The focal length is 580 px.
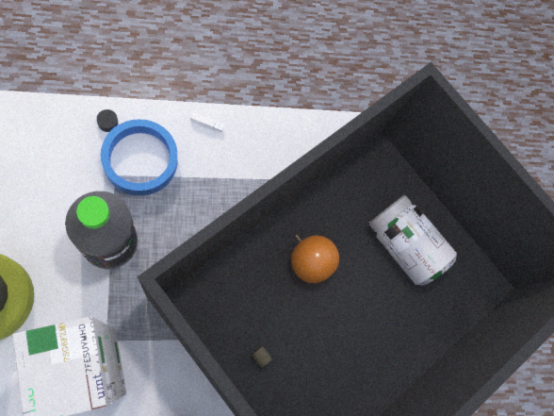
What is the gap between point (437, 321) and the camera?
2.488 ft

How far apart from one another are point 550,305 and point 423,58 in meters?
1.334

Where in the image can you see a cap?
(261,357)

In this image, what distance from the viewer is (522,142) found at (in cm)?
181.0

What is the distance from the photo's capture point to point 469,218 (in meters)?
0.771

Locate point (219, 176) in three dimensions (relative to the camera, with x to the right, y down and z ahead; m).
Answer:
(-0.076, -0.041, 0.763)

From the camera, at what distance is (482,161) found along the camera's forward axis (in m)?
0.677

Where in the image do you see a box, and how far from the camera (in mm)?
[67, 369], 483 mm

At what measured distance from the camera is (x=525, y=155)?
5.907 feet

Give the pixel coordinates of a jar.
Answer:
(414, 241)

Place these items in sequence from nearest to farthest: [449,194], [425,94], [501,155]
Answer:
[501,155] < [425,94] < [449,194]

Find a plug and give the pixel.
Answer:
(205,122)

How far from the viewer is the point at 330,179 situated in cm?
78.4

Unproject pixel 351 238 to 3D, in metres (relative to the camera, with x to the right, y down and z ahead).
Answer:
(0.098, 0.040, 0.768)

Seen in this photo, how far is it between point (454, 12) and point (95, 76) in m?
1.154

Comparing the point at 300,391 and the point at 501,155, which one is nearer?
the point at 501,155

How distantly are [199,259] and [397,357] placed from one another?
0.283 meters

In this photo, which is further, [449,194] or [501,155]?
[449,194]

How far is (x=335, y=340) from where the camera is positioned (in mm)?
730

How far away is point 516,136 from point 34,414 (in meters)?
1.684

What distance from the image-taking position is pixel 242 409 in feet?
1.746
